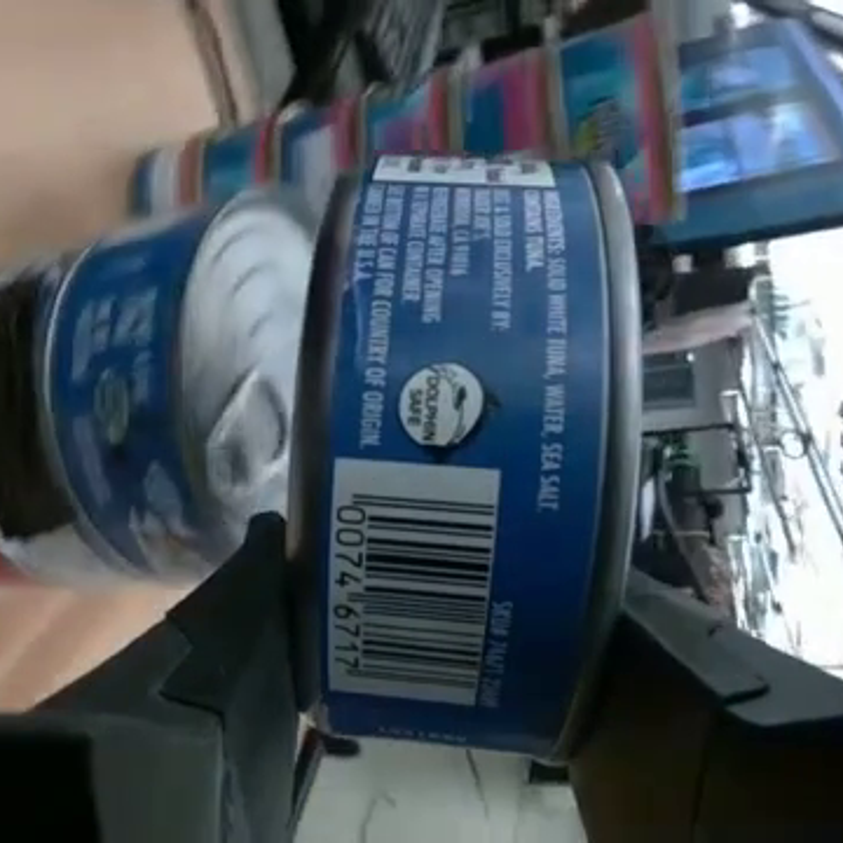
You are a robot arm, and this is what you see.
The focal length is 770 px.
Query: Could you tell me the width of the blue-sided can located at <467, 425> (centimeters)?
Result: 3.4 cm
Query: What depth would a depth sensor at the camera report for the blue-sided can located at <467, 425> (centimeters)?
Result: 7.6 cm
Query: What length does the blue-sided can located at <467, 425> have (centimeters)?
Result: 6.9 cm
